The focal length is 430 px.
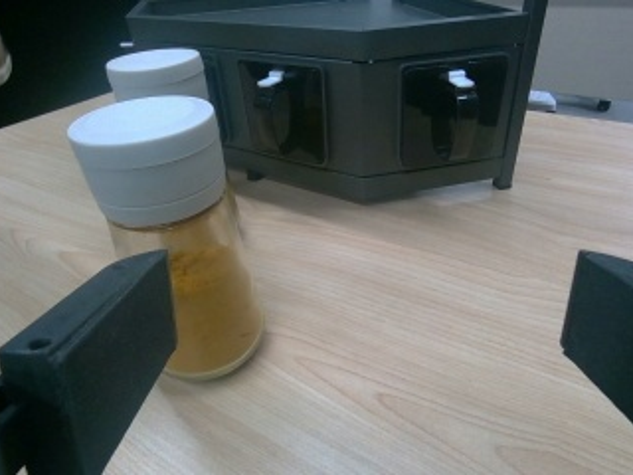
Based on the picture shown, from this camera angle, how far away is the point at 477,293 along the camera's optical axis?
10.95 inches

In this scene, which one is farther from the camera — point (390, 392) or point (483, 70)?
point (483, 70)

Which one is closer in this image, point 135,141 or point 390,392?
point 135,141

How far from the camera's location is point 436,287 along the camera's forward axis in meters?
0.286

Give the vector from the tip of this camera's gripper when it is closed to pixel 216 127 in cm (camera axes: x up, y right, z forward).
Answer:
(5.2, -5.4, 6.9)

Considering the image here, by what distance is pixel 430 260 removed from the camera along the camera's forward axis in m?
0.310

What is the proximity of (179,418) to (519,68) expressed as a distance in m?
0.328

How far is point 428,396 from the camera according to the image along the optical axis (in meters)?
0.221

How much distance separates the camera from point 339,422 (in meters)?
0.213

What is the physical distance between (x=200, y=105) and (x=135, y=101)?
0.108 ft

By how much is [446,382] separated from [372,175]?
182mm

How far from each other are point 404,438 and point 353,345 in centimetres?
6.2

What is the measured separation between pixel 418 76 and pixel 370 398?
0.223 meters

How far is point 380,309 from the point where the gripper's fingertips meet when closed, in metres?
0.170

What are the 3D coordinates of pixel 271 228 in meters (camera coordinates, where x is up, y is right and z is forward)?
(0.007, -0.037, 0.365)

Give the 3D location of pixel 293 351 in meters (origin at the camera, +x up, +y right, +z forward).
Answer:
(-0.067, -0.013, 0.253)

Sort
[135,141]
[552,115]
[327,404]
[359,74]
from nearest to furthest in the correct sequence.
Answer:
[135,141] → [327,404] → [359,74] → [552,115]

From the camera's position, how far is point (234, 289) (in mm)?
218

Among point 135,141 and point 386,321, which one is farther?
point 386,321

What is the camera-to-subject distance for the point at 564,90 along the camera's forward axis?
1.423 meters

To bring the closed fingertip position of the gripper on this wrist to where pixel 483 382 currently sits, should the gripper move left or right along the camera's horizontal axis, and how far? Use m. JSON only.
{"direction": "right", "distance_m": 0.076}

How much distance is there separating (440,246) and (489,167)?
0.097 metres

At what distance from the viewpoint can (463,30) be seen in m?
0.299

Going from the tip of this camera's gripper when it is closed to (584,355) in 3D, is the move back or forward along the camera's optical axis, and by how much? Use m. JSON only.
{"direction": "back", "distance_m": 0.025}

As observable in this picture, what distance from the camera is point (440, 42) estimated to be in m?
0.301

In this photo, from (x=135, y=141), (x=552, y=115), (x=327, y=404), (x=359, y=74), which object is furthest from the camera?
(x=552, y=115)

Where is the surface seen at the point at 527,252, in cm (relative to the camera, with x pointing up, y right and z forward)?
(-1.1, 15.4, 30.9)
